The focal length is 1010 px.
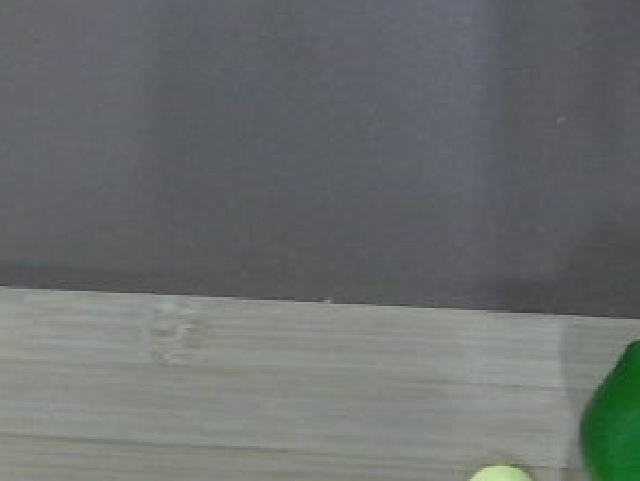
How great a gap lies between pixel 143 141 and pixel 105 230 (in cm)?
3.0

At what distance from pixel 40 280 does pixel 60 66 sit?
6.6 cm

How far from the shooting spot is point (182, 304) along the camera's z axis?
11.70 inches

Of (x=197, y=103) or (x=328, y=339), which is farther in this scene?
(x=197, y=103)

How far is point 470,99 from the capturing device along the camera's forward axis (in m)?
0.303

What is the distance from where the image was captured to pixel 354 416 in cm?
28.8

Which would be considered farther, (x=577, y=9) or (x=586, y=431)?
(x=577, y=9)

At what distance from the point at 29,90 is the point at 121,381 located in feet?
0.313

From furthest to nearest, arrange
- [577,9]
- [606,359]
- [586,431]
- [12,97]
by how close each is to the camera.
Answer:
[12,97] → [577,9] → [606,359] → [586,431]

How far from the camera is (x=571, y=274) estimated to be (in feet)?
0.972

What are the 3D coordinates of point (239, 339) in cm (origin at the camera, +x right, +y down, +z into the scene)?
(-2.3, 2.8, 29.4)

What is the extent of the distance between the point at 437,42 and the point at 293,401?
4.53 inches

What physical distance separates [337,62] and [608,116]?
0.275 feet

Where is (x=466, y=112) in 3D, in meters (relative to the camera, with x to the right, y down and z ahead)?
(0.044, -0.039, 0.303)

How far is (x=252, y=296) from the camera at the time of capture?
31.0cm

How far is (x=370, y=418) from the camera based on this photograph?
28.7 cm

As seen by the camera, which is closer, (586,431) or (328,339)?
(586,431)

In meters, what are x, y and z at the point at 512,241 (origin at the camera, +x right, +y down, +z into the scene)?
(0.058, 0.000, 0.299)

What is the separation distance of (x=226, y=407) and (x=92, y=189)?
0.080m

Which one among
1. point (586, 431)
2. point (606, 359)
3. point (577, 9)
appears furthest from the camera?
point (577, 9)

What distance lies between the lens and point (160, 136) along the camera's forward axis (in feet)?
1.037

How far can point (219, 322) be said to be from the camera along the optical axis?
295 mm

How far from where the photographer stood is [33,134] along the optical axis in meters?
0.322
